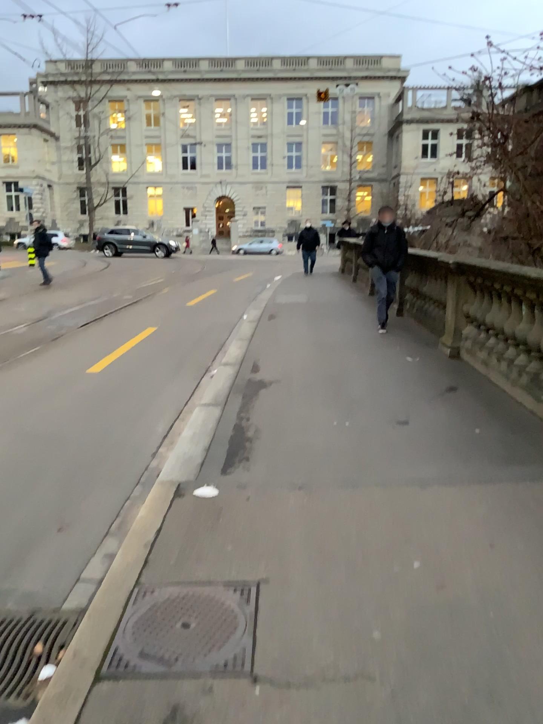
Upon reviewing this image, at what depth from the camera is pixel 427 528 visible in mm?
2965

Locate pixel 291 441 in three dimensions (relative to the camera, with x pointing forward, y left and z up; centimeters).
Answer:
(421, -15, -61)

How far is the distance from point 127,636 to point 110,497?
1449 millimetres

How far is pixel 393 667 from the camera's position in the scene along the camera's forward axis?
203 cm

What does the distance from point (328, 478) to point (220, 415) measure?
1.40 metres

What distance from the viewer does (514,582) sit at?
8.20ft

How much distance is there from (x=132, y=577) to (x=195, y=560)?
0.94ft

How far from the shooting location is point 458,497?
3291 mm

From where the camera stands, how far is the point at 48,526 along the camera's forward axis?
3273 mm

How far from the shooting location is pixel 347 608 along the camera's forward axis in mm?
2352

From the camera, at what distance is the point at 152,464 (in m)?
4.09

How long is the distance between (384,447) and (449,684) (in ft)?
7.06

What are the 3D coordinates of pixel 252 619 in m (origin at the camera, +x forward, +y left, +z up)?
(2.29, 0.07, -1.02)

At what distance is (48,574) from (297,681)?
4.63 feet

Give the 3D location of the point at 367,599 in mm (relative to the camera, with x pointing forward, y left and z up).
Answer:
(2404, -391, -987)

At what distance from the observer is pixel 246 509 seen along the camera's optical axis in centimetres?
322

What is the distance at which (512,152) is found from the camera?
14.2ft
